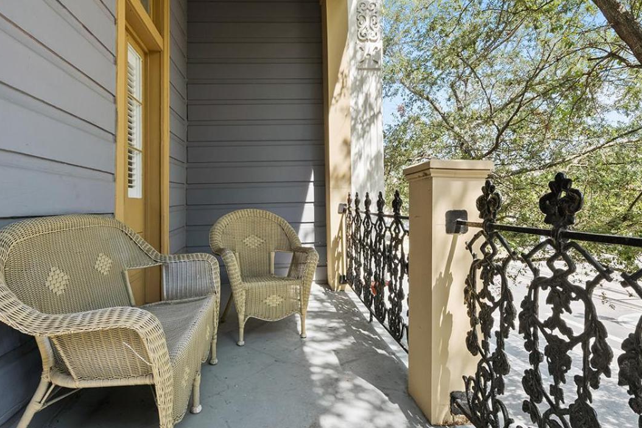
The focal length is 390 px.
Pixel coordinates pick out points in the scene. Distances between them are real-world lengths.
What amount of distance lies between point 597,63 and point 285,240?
446cm

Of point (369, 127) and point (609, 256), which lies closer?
point (369, 127)

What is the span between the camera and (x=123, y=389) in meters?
1.72

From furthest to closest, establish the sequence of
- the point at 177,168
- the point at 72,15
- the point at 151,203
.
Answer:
the point at 177,168, the point at 151,203, the point at 72,15

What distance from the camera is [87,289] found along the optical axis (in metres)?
1.45

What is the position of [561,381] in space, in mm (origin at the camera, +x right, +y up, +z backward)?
(629, -445, -1103)

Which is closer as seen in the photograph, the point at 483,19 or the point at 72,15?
the point at 72,15

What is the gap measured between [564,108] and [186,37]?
4902 mm

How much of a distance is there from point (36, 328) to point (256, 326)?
1837 millimetres

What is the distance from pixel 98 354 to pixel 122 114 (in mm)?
1543

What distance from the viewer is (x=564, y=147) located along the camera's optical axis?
6.17 meters

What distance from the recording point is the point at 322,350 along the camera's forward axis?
2.29 m

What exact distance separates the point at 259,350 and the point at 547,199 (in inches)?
68.1

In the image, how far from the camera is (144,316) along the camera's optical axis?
107 centimetres

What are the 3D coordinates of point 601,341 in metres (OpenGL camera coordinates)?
(0.64, -0.30, -0.97)

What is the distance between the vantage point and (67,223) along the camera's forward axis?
4.66ft

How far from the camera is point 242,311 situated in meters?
2.33

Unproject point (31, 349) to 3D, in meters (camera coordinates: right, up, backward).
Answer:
(-1.09, -0.51, -1.36)

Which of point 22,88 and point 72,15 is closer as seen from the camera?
point 22,88

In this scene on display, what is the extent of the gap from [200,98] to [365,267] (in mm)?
2382

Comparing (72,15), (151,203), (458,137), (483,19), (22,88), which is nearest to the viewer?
(22,88)

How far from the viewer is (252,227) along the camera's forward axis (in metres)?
2.98

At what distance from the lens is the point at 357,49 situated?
3975 millimetres
